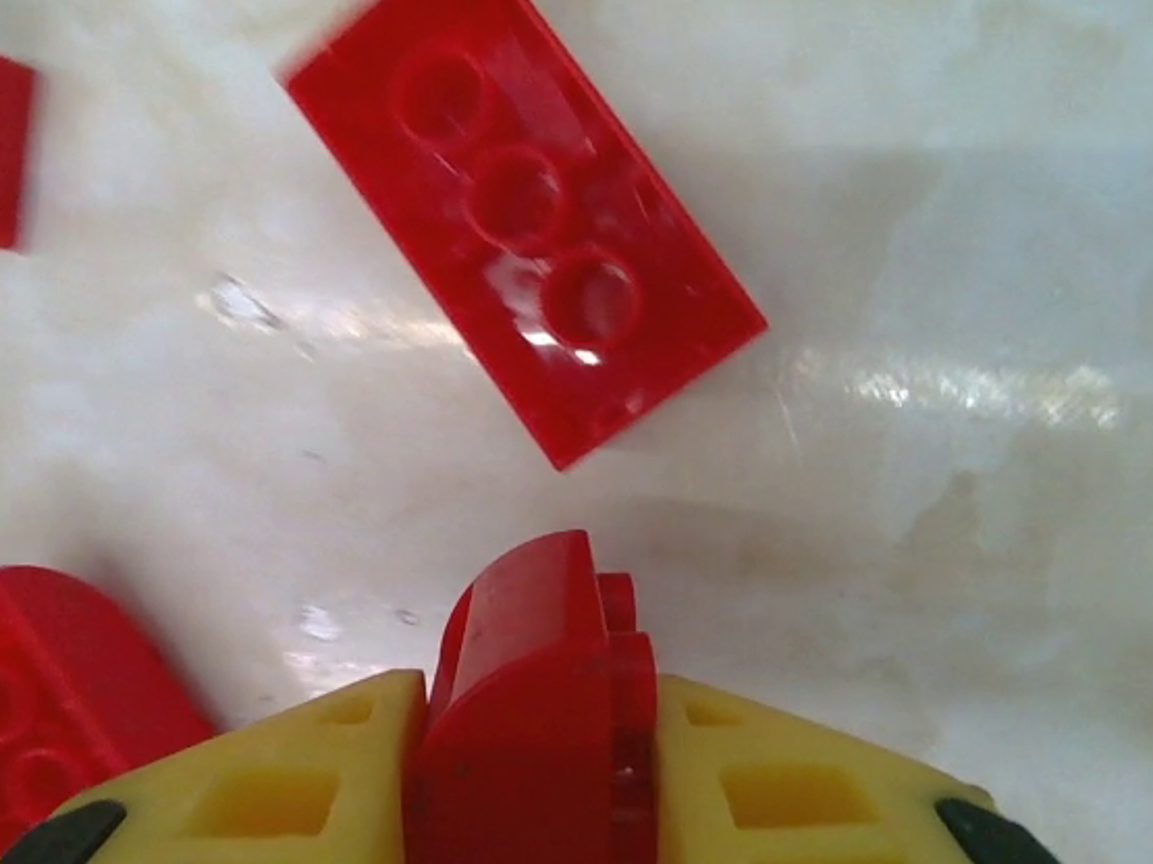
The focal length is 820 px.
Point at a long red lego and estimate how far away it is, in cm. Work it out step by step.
Location: (561, 254)
Endpoints: (377, 3), (664, 398)
Size in the image = √((664 − 377)² + (398 − 3)²) = 488 px
Actual size ≈ 6.2 cm
Distance from the camera = focal length × actual size / size in the image = 820 × 6.2 / 488 = 10.4 cm
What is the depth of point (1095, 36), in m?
0.11
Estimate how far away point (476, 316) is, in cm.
10.4
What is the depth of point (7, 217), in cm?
13.9
